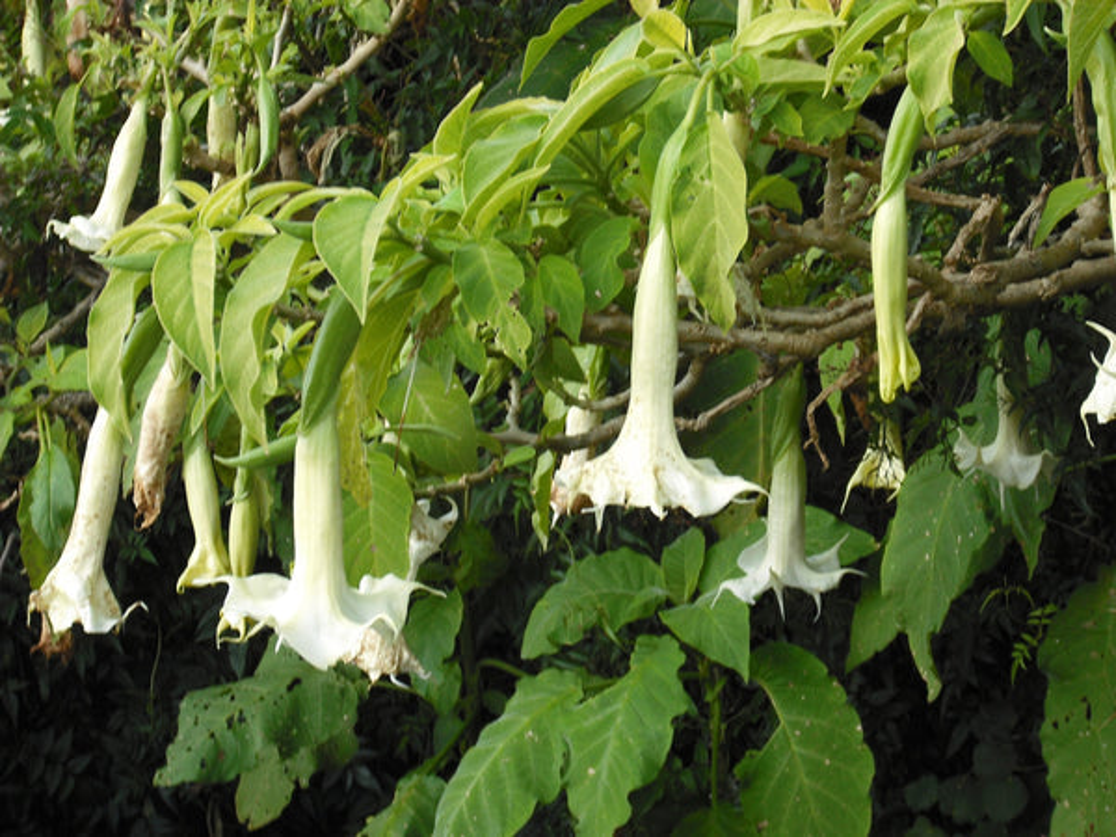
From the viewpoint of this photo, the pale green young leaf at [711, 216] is 1.3 m away.
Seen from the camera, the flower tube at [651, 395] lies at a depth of 1.3 m.
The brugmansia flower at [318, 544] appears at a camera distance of 1.4 m.
